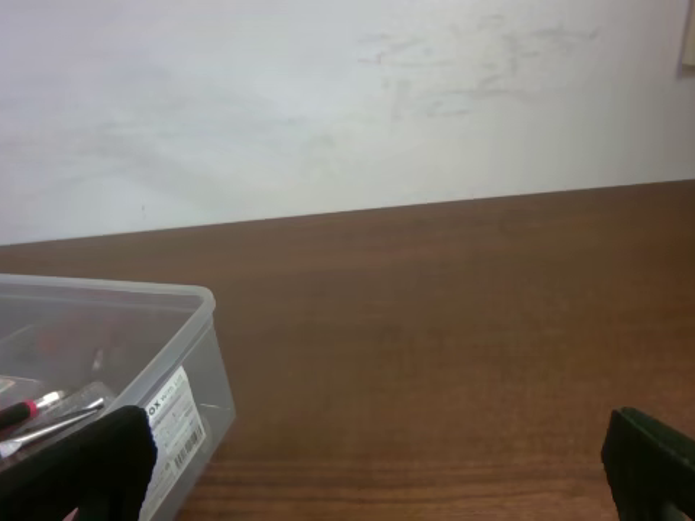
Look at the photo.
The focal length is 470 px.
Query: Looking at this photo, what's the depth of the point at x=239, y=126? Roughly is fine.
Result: It's 23 inches away.
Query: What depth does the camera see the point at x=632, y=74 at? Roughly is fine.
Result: Its depth is about 20 inches.
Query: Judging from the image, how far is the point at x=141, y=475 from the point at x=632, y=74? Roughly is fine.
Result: ~24 inches
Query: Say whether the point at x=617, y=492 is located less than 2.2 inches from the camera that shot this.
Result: No.
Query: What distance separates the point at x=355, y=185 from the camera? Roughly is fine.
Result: 24 inches.
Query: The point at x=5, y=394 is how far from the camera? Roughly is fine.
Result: 16 inches, roughly.
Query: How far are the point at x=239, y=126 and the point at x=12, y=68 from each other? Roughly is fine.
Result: Approximately 11 inches.
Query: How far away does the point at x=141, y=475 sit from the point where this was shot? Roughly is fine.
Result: 4 inches, roughly.
